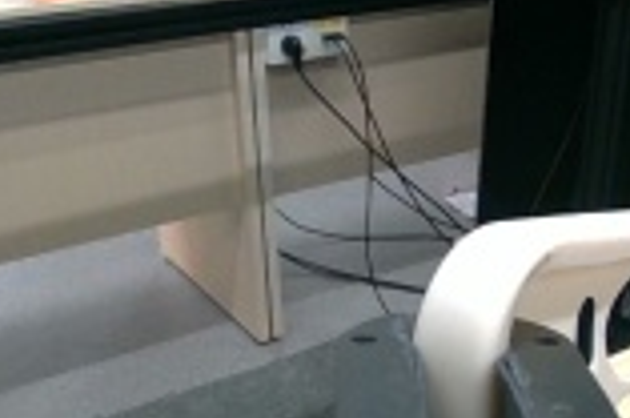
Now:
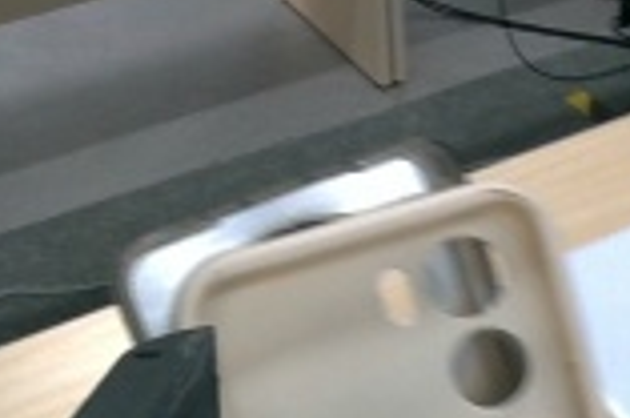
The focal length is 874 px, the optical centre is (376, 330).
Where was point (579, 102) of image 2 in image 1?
hidden
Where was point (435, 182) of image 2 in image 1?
out of view
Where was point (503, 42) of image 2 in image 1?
[372, 298]
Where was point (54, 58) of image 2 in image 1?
out of view
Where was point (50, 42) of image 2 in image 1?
out of view
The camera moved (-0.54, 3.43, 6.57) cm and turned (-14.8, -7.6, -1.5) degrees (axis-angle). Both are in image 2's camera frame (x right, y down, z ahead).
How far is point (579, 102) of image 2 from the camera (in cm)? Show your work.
In image 1: hidden, so can't triangulate
Depth ~ 168.7 cm
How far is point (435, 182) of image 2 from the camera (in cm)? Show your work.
In image 1: out of view, so can't triangulate
Depth ~ 18.5 cm
